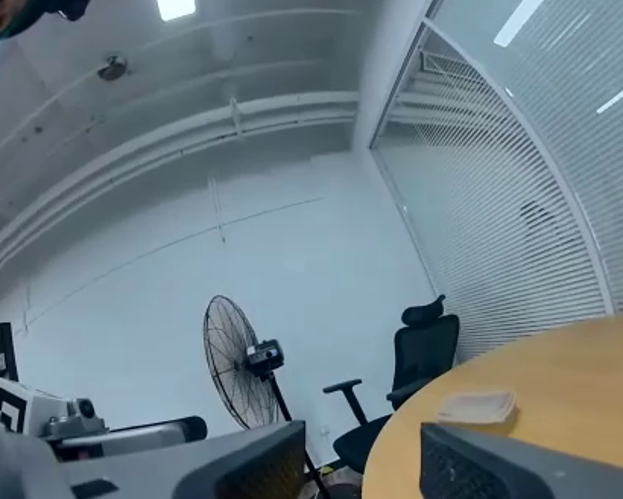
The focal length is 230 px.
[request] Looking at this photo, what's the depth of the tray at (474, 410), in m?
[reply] 0.337 m.
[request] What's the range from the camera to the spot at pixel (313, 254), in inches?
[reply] 79.0 in.
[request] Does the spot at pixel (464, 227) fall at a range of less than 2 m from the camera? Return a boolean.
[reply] True
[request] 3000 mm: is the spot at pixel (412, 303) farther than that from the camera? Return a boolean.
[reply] False
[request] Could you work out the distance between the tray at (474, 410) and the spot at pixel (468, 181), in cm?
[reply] 118.0 cm.
